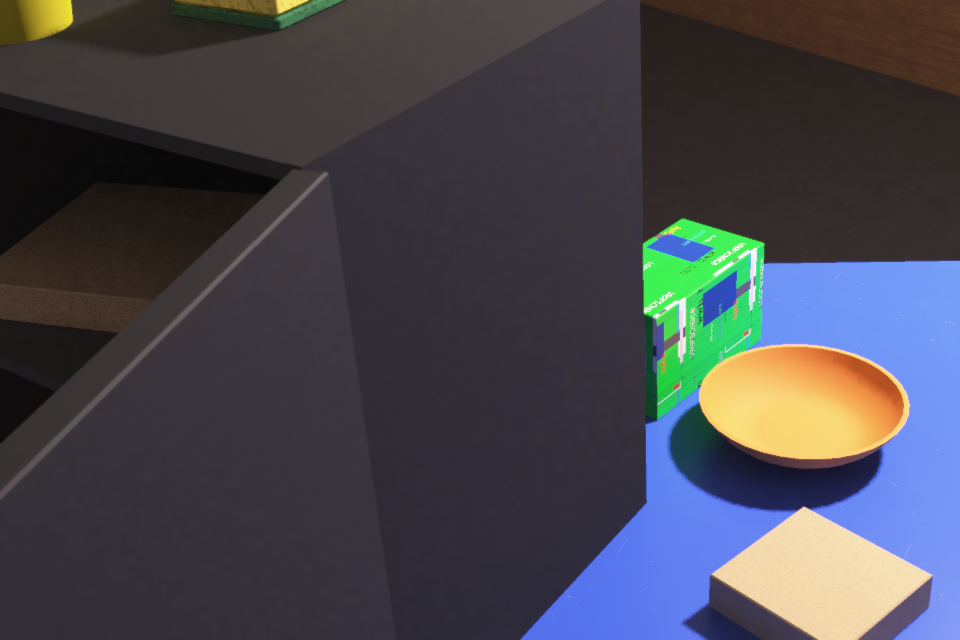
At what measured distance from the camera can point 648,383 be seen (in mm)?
827

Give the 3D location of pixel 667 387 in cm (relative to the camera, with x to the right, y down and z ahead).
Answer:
(11.8, 4.2, 83.2)

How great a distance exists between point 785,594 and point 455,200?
0.276 m

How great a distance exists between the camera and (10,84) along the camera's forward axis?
0.555 m

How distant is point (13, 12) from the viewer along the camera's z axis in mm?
595

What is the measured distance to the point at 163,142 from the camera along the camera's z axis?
0.497 metres

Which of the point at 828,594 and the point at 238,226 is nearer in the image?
the point at 238,226

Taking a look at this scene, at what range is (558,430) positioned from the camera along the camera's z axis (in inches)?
25.85

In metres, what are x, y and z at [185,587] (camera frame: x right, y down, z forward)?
(-0.087, 0.079, 0.391)

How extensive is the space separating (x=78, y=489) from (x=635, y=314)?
405 mm

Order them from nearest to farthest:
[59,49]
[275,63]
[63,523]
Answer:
[63,523]
[275,63]
[59,49]

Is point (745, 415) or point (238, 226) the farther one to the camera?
point (745, 415)

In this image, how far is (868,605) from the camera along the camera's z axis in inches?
25.60

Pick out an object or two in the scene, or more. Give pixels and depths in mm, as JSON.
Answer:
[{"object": "box", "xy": [819, 585], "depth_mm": 665}]

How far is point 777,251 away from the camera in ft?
8.011

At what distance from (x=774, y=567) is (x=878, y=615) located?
5.8cm

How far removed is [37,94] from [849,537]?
45.3 cm

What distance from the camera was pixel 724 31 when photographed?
3.509 metres
